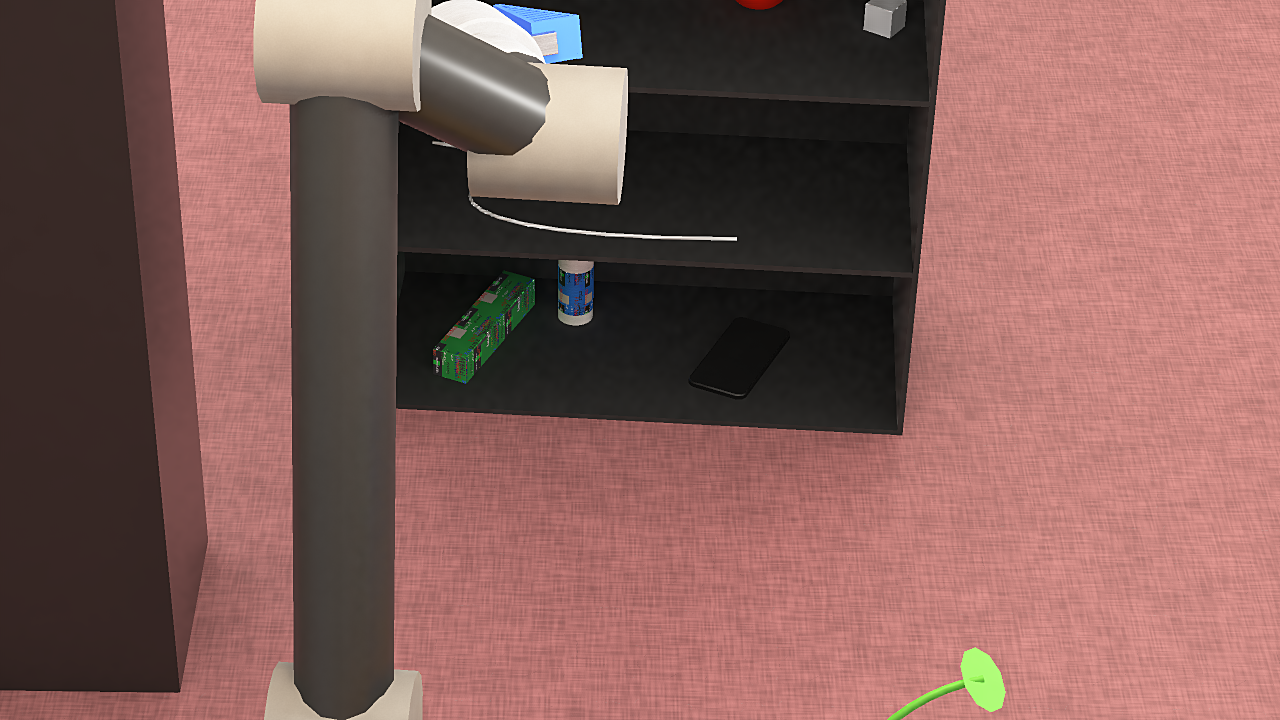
the depth at point <377, 139>? No need to be exact. Say it as you would aloud.
Answer:
one hundred forty-five centimetres
Tell me how far it is between point <465, 685> and point <377, 139>. No need to be exact. Say it as you would aloud.
Answer:
one hundred sixty-seven centimetres
What's the camera's distance to point <434, 145>? No need to be exact. Say it as you would aloud.
Answer:
three hundred fifty centimetres
In this image, which is closer: point <392, 533> or point <906, 550>?
Answer:
point <392, 533>
